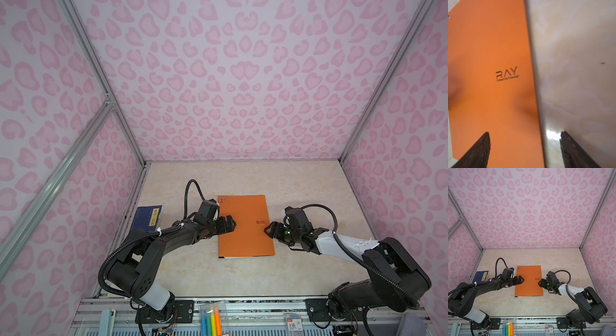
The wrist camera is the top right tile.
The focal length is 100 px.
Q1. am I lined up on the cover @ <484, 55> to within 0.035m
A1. no

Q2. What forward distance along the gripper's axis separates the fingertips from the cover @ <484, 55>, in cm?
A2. 8.9cm

